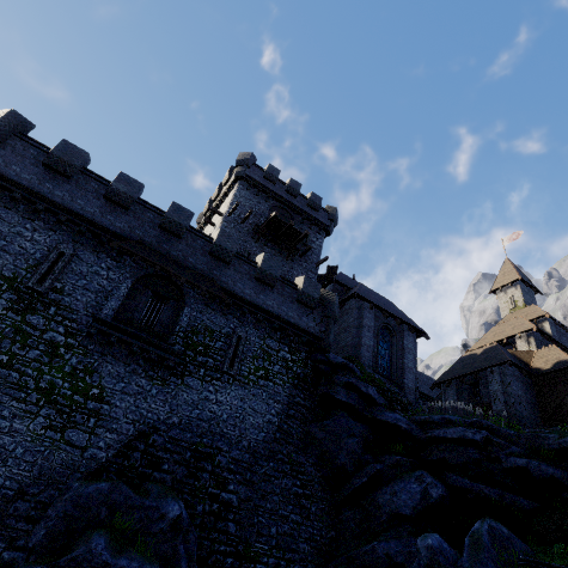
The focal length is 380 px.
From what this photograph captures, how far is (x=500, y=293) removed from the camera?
4623cm

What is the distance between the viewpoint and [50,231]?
17.9 metres

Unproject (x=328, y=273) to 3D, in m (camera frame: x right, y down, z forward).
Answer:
(4.30, -1.10, 36.73)

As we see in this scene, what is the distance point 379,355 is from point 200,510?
15038 mm

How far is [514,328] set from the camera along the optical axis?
3596 centimetres

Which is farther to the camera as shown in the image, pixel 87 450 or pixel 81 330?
pixel 81 330

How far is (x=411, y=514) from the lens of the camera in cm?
1703

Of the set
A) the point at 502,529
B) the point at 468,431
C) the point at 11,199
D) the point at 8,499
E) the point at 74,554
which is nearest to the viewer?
the point at 74,554

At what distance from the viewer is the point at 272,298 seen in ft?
74.2

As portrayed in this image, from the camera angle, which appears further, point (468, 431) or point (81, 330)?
point (468, 431)

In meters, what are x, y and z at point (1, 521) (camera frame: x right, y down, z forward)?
(-9.05, 7.61, 12.93)

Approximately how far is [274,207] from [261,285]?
1486cm

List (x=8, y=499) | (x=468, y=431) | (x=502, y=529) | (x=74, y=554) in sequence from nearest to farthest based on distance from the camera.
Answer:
(x=74, y=554) → (x=8, y=499) → (x=502, y=529) → (x=468, y=431)

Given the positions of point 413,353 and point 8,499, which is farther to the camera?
point 413,353

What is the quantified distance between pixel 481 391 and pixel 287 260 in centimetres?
1831

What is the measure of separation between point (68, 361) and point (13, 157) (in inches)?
400

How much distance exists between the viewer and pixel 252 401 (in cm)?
1958

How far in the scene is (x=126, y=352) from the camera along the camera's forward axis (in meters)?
17.4

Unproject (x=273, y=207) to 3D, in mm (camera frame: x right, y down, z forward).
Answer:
(-973, -7209, 35490)

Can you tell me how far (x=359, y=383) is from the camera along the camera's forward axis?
2157 cm

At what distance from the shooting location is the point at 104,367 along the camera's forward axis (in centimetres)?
1665

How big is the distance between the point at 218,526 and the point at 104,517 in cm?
486

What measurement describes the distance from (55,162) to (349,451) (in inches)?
803
